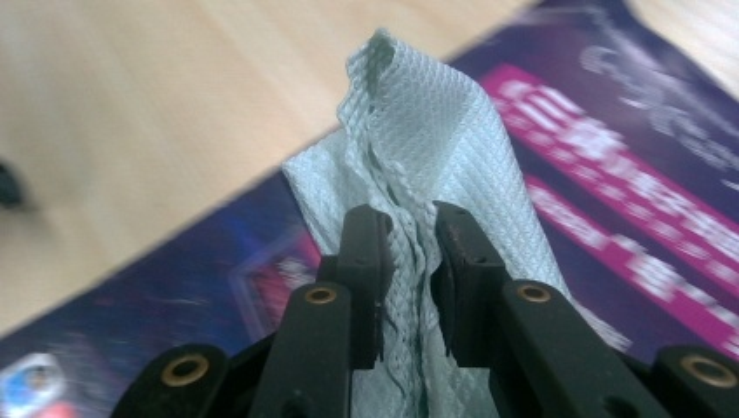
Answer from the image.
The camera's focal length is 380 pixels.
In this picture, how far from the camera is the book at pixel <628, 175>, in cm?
13.3
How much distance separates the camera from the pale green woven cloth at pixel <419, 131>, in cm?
11.2
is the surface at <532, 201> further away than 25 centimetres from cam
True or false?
false
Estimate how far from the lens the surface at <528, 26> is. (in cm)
16.3
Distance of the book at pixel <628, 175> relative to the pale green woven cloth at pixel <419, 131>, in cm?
8.1
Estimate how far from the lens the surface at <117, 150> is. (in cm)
14.1
